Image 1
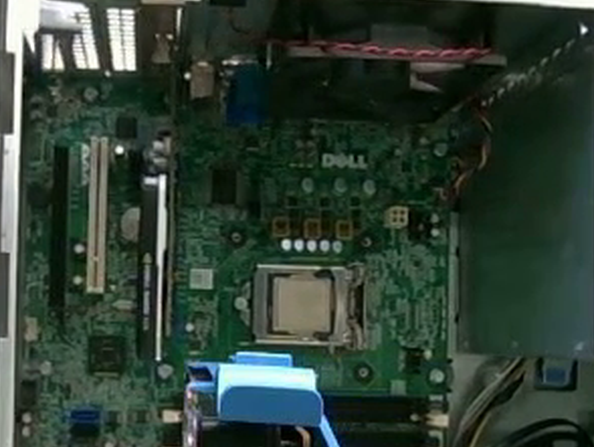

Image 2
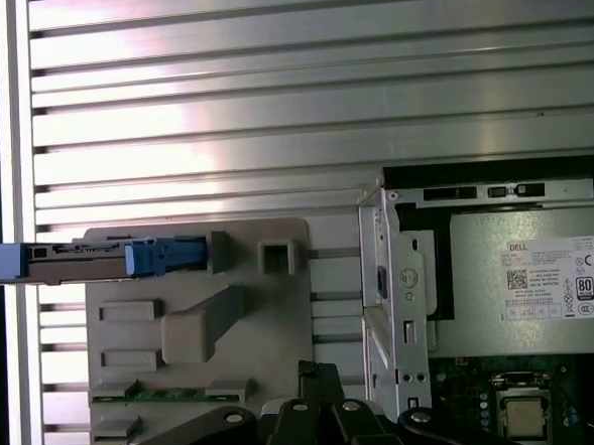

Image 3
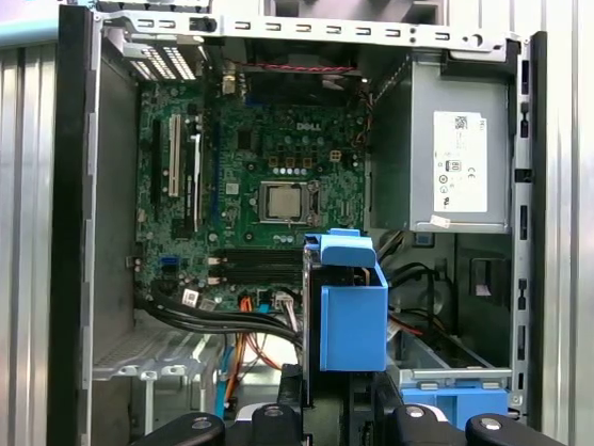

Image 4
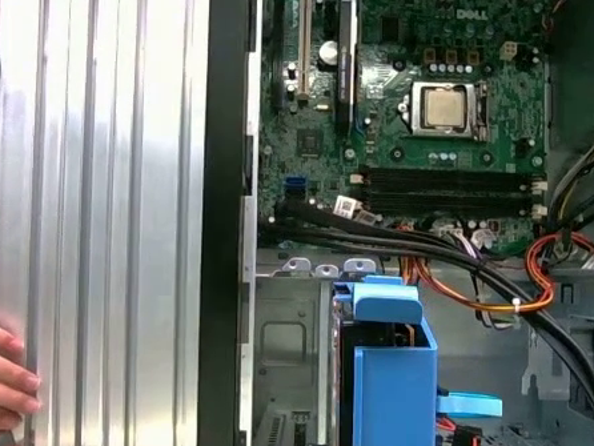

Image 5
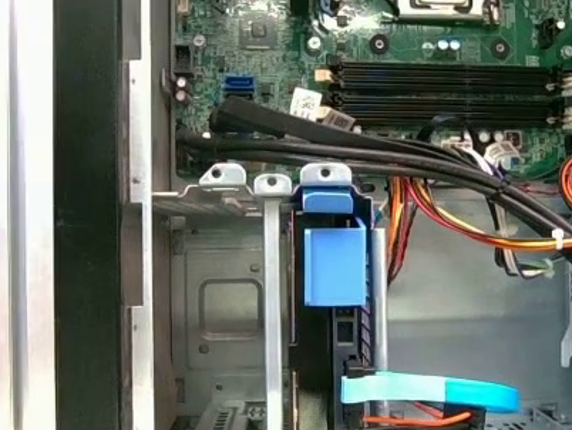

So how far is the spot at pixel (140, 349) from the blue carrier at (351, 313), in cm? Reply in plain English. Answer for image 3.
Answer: The distance is about 31.2 cm.
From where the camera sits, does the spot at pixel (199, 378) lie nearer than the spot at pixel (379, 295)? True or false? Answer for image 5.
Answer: false
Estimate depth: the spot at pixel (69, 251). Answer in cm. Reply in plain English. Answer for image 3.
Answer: Its depth is about 29.7 cm.
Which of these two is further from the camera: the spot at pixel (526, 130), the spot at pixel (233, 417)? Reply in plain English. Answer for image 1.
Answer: The spot at pixel (526, 130) sits farther back.
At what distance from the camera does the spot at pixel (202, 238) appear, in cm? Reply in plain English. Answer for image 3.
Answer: Somewhere near 45.5 cm.
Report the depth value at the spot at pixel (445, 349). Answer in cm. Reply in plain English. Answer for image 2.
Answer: That's 21.1 cm.
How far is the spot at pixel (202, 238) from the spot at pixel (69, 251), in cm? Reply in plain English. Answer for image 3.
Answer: That's roughly 16.7 cm.
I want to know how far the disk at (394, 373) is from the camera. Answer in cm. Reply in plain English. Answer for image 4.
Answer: 11.8 cm, roughly.
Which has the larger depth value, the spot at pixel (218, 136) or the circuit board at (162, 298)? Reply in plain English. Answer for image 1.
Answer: Probably the spot at pixel (218, 136).
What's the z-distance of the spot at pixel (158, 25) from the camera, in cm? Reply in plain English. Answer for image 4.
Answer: I'd say 46.2 cm.
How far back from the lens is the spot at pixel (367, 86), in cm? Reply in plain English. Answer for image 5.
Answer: Estimated at 32.6 cm.
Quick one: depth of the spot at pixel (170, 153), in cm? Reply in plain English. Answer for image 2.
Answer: Depth: 38.9 cm.
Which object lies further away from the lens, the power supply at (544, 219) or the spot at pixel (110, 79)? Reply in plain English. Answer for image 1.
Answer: The spot at pixel (110, 79) sits farther back.
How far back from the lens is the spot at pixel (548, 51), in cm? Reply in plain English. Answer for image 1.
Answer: Estimated at 39.1 cm.
